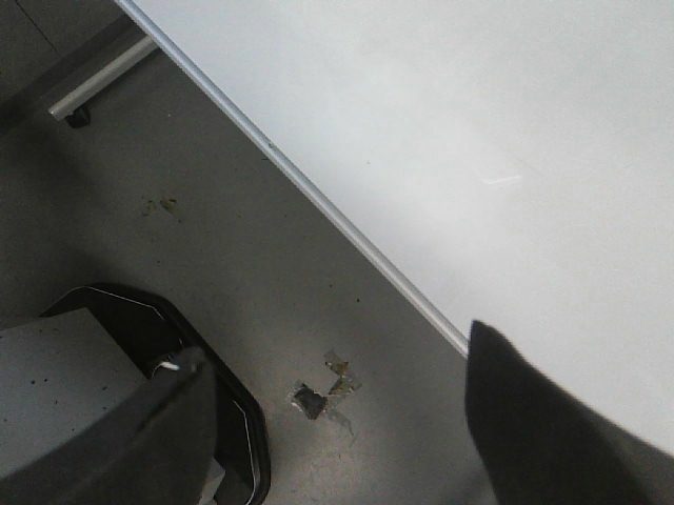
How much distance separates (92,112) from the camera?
3.847 feet

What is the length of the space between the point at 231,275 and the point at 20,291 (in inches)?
16.68

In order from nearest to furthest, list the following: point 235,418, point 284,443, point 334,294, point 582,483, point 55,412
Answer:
point 582,483 → point 55,412 → point 235,418 → point 284,443 → point 334,294

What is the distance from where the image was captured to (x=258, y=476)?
35.84 inches

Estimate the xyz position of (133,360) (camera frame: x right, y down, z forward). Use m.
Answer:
(-0.345, 0.206, 0.898)

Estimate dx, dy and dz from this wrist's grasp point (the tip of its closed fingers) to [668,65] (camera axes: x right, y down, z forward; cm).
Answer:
(16.8, -12.1, 15.1)

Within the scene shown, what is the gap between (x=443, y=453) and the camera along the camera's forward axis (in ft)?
3.37

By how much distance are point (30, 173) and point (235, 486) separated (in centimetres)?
78.8

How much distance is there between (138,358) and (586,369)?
29.25 inches

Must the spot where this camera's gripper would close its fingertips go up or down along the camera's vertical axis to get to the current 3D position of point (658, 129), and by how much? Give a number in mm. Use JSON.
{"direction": "up", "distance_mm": 92}

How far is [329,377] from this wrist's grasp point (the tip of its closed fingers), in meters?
0.97

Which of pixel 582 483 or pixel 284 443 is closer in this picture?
pixel 582 483

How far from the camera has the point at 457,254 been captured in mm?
406

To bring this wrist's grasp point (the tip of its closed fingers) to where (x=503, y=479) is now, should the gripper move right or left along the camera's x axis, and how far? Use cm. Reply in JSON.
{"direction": "right", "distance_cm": 2.8}

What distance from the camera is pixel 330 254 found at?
3.669ft

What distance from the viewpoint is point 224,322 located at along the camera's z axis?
3.533ft

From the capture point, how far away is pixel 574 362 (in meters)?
0.39

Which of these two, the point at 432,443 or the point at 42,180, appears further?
the point at 42,180

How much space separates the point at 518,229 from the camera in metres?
0.36

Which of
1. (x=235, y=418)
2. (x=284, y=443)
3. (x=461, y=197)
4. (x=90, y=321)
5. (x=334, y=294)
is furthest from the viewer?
(x=334, y=294)

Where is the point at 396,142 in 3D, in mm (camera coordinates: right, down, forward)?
(47, -74, 392)

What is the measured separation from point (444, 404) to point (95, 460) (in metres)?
1.05

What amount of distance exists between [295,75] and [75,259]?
86.2cm

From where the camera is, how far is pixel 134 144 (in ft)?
3.82

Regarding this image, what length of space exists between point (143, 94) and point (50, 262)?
42.3 cm

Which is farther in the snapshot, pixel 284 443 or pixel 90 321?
pixel 284 443

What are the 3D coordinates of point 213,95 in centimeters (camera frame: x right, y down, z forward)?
(-11.5, -13.8, 49.6)
